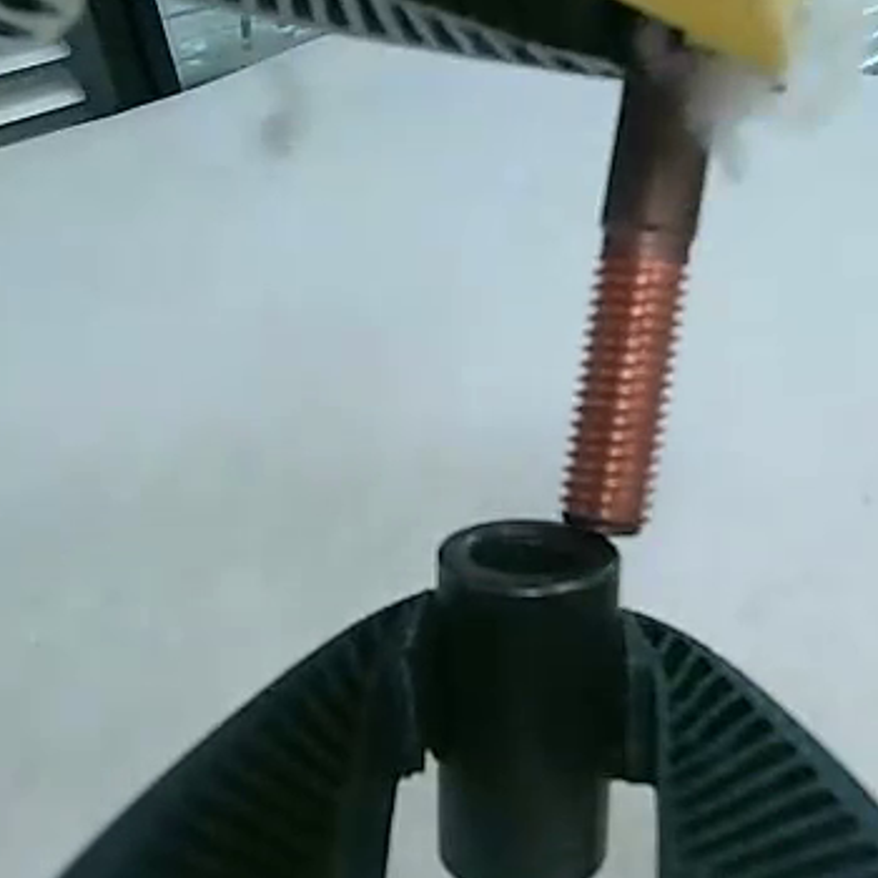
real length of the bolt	4.5 centimetres.
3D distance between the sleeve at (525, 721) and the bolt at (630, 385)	3.6 centimetres.
